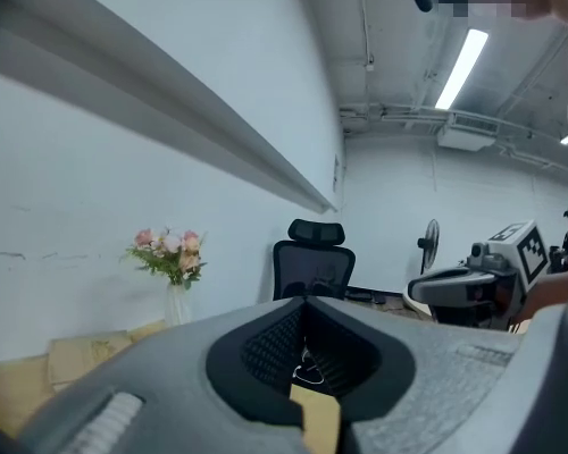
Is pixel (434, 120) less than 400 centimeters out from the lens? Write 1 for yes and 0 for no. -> 1
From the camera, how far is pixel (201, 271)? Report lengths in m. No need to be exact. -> 0.68
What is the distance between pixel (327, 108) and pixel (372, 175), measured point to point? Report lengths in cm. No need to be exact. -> 172
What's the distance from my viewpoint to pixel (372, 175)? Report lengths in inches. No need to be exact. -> 110
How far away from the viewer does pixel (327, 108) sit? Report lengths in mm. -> 1584
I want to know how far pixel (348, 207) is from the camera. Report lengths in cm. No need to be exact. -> 296
